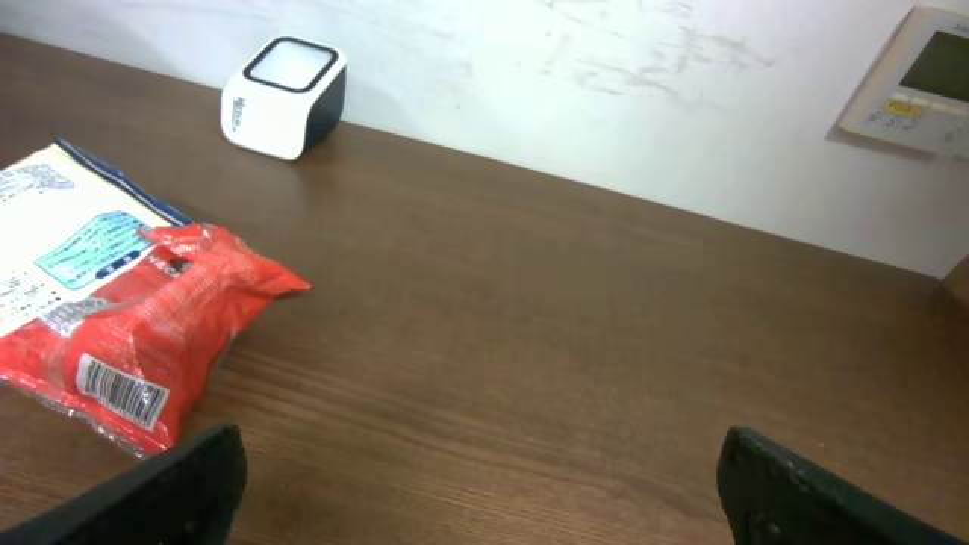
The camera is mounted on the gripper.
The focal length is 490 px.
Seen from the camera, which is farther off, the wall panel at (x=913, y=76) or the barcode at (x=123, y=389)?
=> wall panel
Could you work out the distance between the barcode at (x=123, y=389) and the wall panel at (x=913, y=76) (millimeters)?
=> 712
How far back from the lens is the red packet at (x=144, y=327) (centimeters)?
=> 23.2
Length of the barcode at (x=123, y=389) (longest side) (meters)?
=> 0.042
